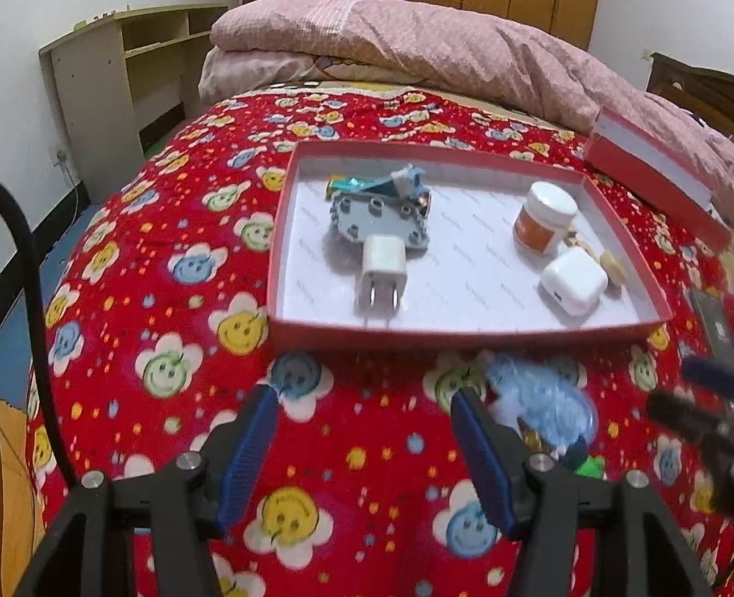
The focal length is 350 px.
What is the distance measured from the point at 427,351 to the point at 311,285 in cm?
7.9

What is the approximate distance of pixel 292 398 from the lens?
0.17 m

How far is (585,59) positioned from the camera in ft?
1.95

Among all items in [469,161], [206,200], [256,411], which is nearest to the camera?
[256,411]

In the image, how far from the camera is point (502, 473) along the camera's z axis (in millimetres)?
73

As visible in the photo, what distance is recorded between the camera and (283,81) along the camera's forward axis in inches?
24.69

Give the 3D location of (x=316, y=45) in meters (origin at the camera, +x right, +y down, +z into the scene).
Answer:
(-0.104, -0.531, 0.586)

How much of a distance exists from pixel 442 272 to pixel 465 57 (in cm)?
64.7

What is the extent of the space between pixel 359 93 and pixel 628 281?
1.570ft

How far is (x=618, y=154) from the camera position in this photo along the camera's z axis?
14.35 inches

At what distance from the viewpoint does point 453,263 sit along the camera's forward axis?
0.23m

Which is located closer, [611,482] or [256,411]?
[611,482]

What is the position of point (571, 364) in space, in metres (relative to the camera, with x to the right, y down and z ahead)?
(0.131, 0.042, 0.193)

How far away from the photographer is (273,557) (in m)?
0.12

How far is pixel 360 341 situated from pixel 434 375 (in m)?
0.05

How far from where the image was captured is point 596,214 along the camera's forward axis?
10.84 inches

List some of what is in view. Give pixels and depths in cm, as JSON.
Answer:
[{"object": "grey studded plate", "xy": [377, 218], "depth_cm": 23.1}, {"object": "red tray", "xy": [468, 338], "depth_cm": 16.8}, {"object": "white plug charger", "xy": [382, 275], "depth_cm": 19.0}, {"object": "white earbud case", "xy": [573, 287], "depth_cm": 20.4}, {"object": "white-capped jar", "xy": [544, 218], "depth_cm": 22.3}, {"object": "bedspread", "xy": [110, 267], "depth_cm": 20.0}]

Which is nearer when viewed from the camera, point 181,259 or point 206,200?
point 181,259
